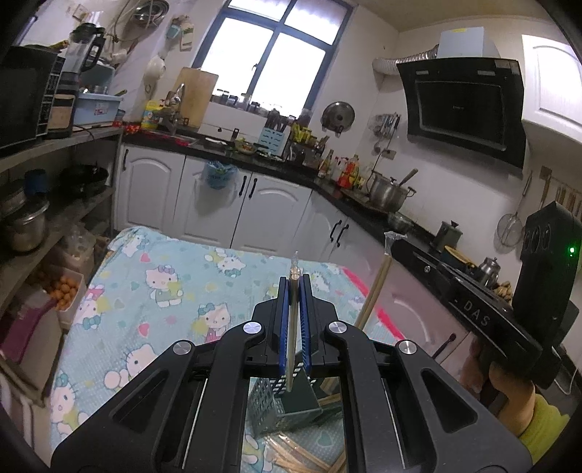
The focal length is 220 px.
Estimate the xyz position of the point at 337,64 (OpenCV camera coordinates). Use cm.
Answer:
(42.4, -150.4, 157.5)

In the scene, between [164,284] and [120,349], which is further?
[164,284]

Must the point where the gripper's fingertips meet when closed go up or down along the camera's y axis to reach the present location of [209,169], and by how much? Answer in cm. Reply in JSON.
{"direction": "up", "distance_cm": 37.1}

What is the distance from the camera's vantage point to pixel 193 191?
47.64 inches

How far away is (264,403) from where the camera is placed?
213 millimetres

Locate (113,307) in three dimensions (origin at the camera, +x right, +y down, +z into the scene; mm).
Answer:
(-332, 141, 306)

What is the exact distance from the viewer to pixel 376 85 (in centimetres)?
170.3

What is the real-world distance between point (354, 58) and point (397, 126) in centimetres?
81.3

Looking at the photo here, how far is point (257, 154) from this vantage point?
5.163 ft

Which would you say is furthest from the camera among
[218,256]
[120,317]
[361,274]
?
[361,274]

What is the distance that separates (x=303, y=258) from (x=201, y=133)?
4.006 feet

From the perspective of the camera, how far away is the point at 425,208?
122.8 cm

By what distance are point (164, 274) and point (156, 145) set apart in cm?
93.3

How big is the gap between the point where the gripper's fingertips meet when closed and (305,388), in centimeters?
20.3

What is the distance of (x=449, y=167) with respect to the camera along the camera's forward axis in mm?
1080

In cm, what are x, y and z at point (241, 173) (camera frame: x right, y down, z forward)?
(-28.2, -34.1, 124.9)

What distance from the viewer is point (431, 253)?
0.87m

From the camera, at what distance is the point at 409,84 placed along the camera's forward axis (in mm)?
1073

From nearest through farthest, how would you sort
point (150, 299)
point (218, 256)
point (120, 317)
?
point (120, 317) → point (150, 299) → point (218, 256)

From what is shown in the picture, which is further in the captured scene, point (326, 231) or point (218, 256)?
point (326, 231)

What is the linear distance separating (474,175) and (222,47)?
2.06m

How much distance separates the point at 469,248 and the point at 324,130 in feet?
4.82

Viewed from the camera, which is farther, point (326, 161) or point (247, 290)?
point (326, 161)

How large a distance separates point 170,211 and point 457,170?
174.4 centimetres

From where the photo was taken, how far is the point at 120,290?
34.8 cm

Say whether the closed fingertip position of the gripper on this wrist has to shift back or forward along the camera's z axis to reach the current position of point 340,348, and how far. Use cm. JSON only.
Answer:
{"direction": "back", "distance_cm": 5.9}

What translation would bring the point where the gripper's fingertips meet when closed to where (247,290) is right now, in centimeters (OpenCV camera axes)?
(-10.3, 10.6, 39.1)
